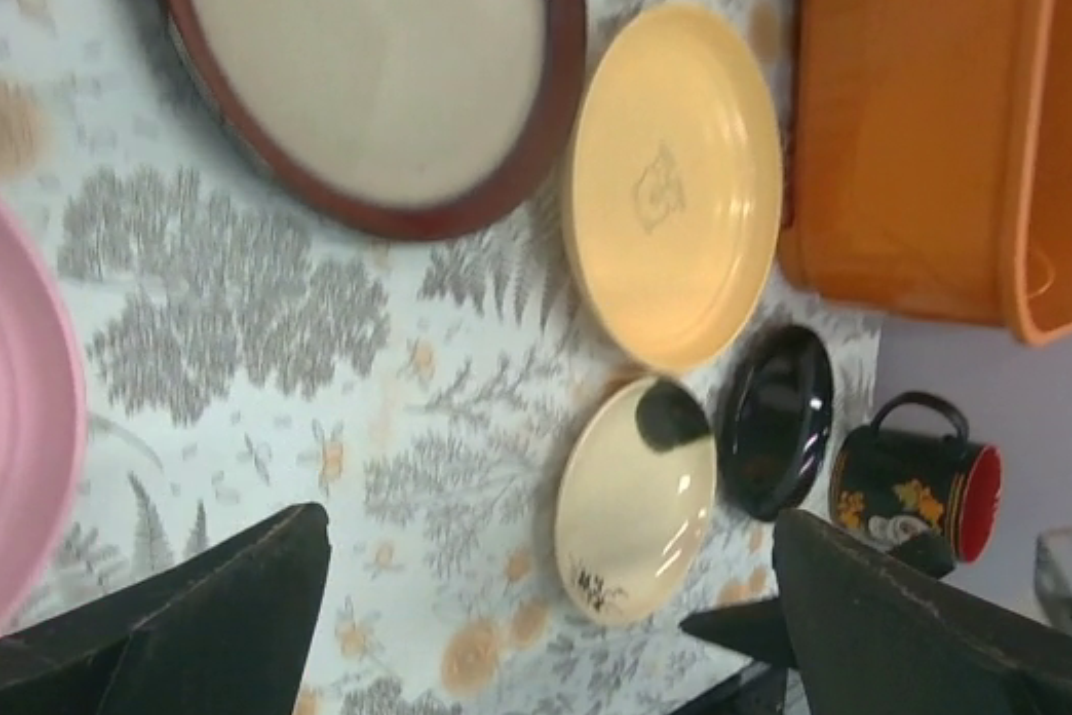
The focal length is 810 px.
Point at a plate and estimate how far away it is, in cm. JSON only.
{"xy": [676, 159], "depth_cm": 47.5}
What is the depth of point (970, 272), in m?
0.477
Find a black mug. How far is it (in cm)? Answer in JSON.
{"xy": [904, 483], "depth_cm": 66.8}
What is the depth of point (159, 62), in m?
0.270
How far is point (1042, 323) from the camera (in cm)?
57.8
